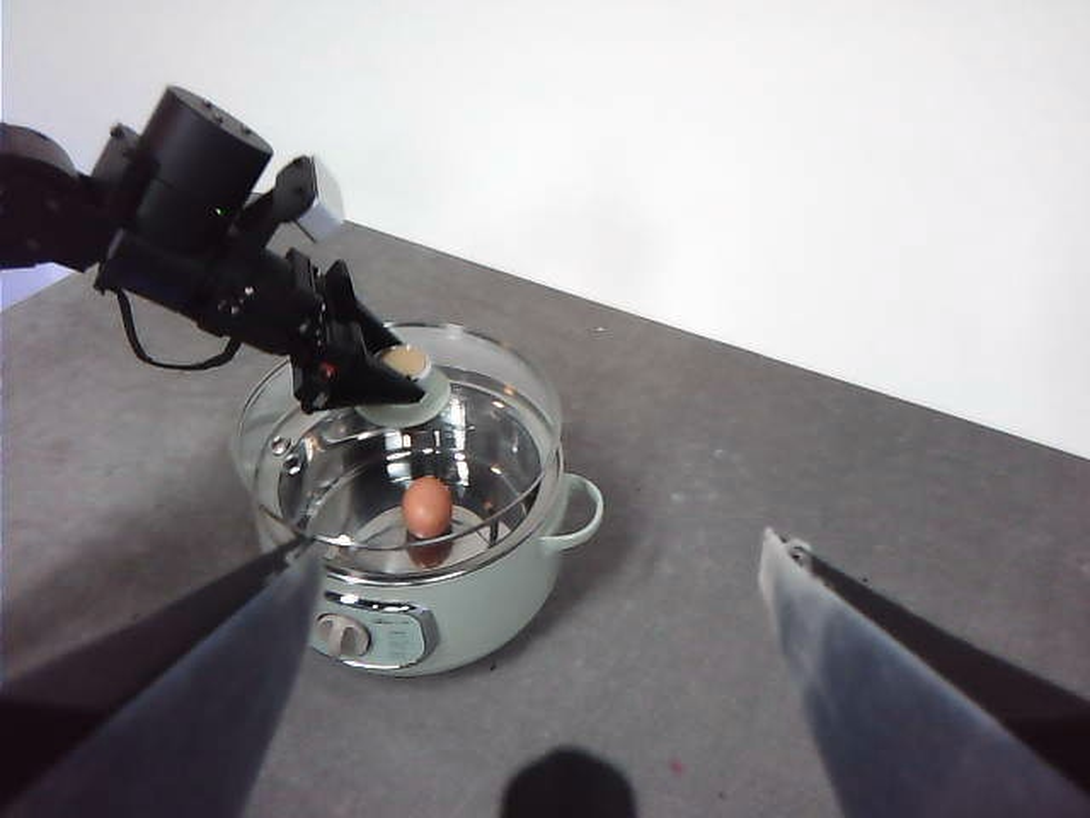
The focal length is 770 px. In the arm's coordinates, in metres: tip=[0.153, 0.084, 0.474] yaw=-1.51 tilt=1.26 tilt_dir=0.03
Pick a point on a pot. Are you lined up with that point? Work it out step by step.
Pot: pixel (419, 590)
Spot straight below the gripper: below the image
Error right in the image ≈ -0.064 m
Error up in the image ≈ 0.236 m
Image right, in the arm's axes = (cos(yaw), sin(yaw)) = (cos(-1.51), sin(-1.51)) = (0.061, -0.998)
Image up, in the arm's axes = (-sin(yaw), cos(yaw)) = (0.998, 0.061)
Move = error right · image right + error up · image up = -0.064 · (0.061, -0.998) + 0.236 · (0.998, 0.061) = (0.232, 0.078) m
Target = tip + move = (0.153, 0.084) + (0.232, 0.078) = (0.385, 0.162) m
Length of the move = √(0.232² + 0.078²) = 0.245 m
Lined up (within 0.02 m)? 0.245 ≥ 0.02, so no
